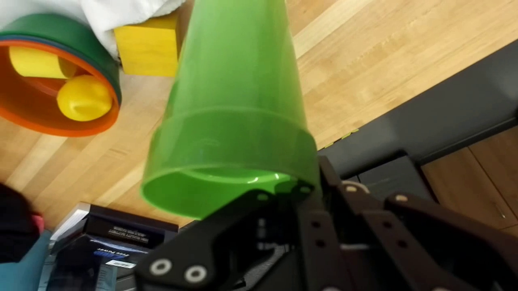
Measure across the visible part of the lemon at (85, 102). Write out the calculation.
Real size ≈ 4.5 cm
Opposite edges: (73, 77), (94, 119)
Apparent size = √((94 - 73)² + (119 - 77)²) = 47 px
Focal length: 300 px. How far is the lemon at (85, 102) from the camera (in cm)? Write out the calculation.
Depth = focal length · real size / apparent size = 300 · 4.5 / 47 = 28.7 cm
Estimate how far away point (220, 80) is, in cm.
13.2
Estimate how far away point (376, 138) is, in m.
2.190
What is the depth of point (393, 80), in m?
0.397
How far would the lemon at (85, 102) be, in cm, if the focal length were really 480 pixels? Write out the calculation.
Depth = focal length · real size / apparent size = 480 · 4.5 / 47 = 46.0 cm
